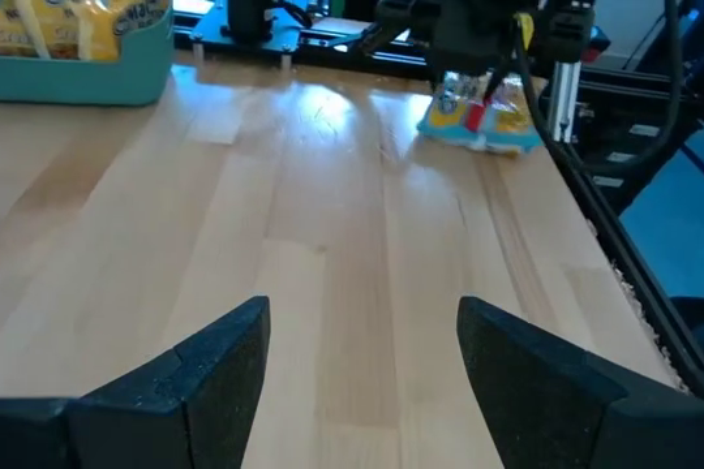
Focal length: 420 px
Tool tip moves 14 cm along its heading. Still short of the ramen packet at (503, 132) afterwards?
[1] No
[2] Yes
2
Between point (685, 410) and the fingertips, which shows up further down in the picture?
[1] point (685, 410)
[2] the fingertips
1
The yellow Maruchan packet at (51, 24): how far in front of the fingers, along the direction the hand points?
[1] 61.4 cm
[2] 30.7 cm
2
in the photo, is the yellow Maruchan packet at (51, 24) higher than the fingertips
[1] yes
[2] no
1
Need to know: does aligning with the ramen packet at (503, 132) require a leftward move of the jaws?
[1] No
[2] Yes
1
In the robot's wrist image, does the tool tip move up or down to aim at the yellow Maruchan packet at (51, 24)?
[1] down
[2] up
2
